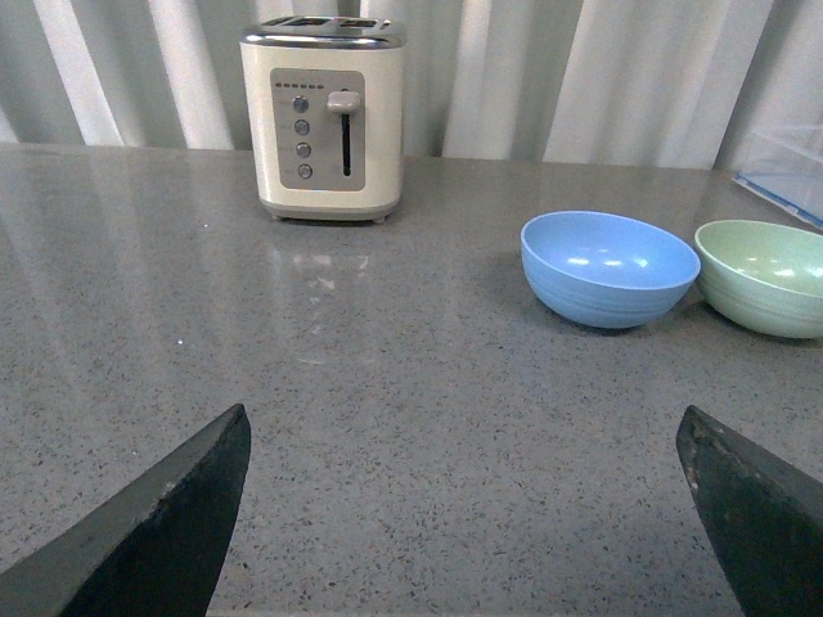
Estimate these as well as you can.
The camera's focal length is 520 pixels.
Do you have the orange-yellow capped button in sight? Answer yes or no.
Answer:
no
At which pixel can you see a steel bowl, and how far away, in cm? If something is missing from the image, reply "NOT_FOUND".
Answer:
NOT_FOUND
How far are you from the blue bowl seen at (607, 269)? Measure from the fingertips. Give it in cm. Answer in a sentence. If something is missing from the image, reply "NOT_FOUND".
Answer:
The gap between the jaw tips and the blue bowl seen at (607, 269) is about 38.3 centimeters.
